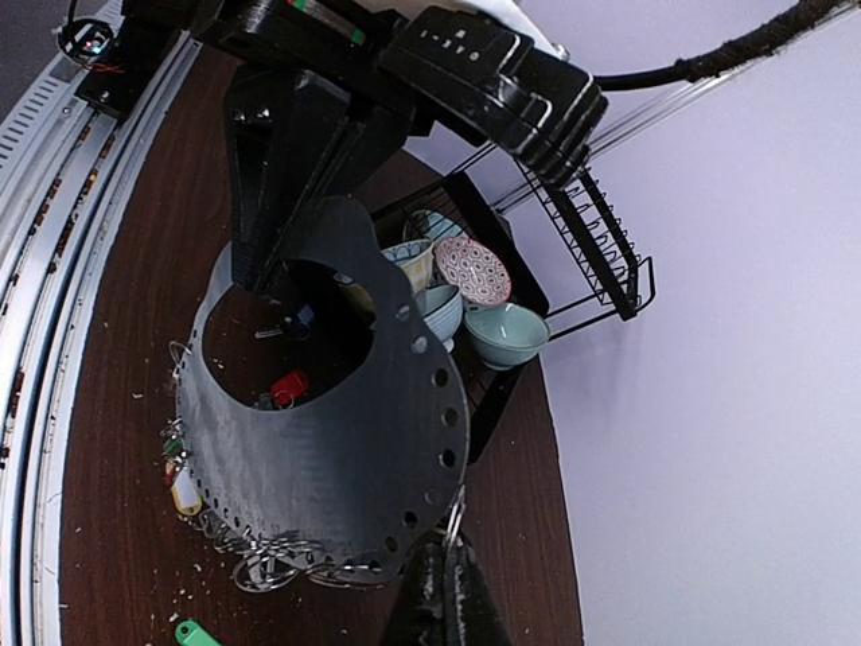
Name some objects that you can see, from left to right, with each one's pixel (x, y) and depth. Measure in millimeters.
1. yellow key tag: [187, 501], 301 mm
2. red key tag: [293, 385], 424 mm
3. metal keyring: [302, 331], 459 mm
4. yellow white bowl: [415, 257], 448 mm
5. light blue bowl: [421, 224], 664 mm
6. light blue bowl: [441, 308], 457 mm
7. red patterned bowl: [464, 263], 623 mm
8. light blue bowl: [505, 337], 634 mm
9. black dish rack: [622, 283], 643 mm

